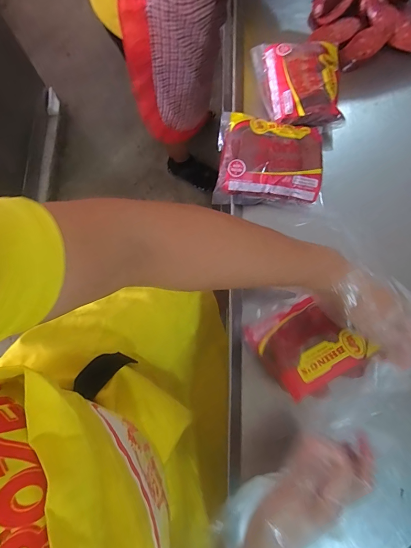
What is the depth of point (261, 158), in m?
0.409
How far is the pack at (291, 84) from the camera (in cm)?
46.1
